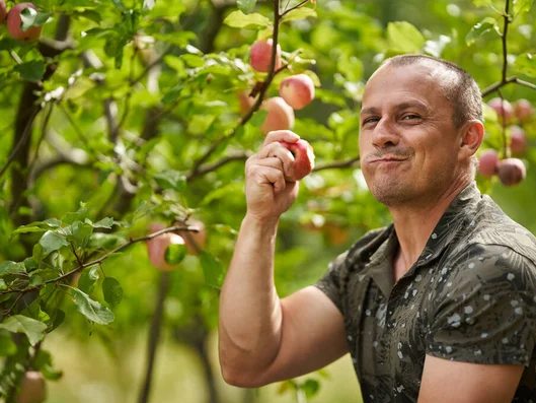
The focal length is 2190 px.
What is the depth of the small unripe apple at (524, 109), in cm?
370.8
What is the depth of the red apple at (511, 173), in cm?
338.1
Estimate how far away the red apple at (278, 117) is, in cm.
332.5
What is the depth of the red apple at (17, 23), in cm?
316.3
